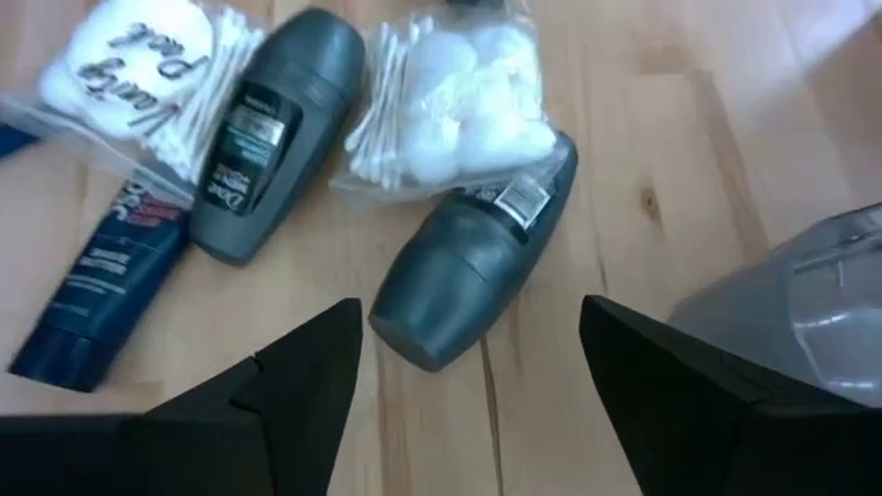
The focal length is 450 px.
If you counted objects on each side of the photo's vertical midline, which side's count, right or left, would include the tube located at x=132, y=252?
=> left
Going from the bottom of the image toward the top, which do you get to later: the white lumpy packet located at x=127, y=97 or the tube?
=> the white lumpy packet
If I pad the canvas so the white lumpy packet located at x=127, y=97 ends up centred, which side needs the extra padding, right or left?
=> left
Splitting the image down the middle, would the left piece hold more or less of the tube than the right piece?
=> more
